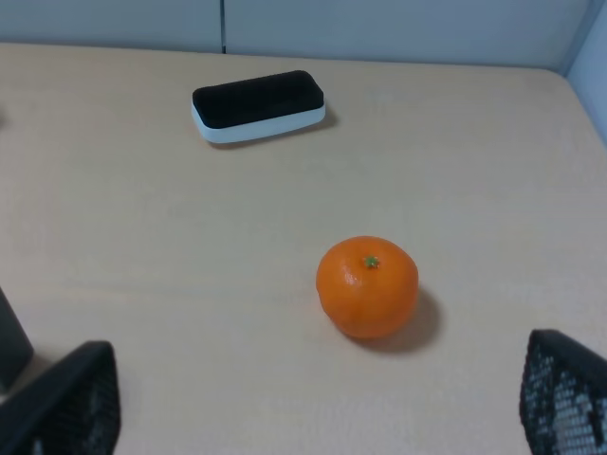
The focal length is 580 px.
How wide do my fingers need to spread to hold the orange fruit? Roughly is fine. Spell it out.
Seven centimetres
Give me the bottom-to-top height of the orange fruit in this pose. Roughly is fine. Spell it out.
Six centimetres
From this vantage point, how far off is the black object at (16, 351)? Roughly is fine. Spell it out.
Thirty-eight centimetres
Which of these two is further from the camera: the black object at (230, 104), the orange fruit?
The black object
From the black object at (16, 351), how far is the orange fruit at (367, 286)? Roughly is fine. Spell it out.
Twenty-three centimetres
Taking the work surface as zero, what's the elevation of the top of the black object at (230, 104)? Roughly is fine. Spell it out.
Three centimetres
